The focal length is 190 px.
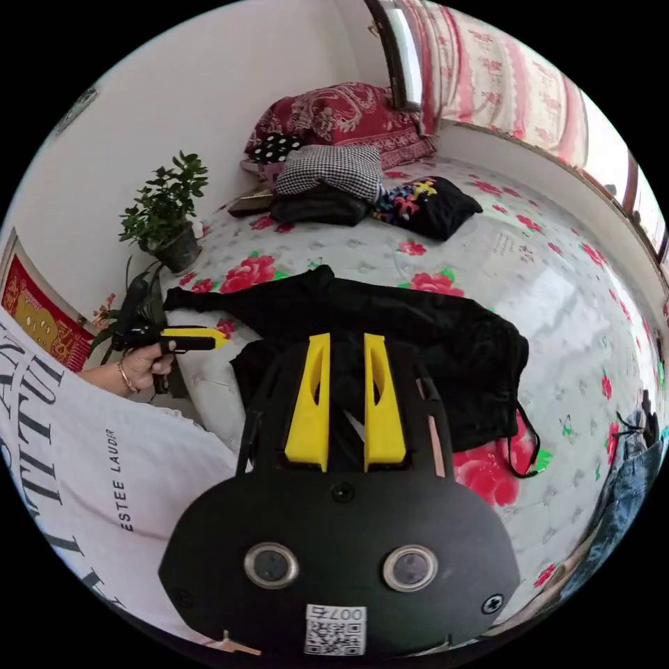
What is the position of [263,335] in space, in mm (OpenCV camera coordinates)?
(-217, -19, 559)

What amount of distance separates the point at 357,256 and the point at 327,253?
0.12 metres

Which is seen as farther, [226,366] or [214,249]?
[214,249]

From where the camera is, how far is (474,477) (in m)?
0.29

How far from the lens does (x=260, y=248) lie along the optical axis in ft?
2.70

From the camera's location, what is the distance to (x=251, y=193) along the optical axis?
125.5 cm

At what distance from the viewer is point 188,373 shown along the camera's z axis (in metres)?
0.55

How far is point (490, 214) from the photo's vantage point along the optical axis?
0.74m

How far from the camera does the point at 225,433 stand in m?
0.42

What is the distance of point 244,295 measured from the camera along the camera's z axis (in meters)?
0.59

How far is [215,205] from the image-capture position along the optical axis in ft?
4.03

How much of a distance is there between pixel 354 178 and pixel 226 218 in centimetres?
110.0

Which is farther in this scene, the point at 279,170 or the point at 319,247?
the point at 279,170

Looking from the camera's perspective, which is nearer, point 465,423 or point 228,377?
point 465,423

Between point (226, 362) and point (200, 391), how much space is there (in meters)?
0.13

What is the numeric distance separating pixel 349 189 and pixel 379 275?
43.0 centimetres

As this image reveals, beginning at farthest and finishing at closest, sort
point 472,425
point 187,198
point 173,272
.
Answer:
point 173,272, point 187,198, point 472,425

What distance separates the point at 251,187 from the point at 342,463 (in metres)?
1.96

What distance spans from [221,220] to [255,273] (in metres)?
0.98

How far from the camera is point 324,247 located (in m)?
0.74

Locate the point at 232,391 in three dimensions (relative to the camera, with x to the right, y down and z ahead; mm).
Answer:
(-285, 136, 485)

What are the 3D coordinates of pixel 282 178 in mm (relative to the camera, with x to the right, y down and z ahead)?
(-238, -730, 674)

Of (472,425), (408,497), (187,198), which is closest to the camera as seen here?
(408,497)
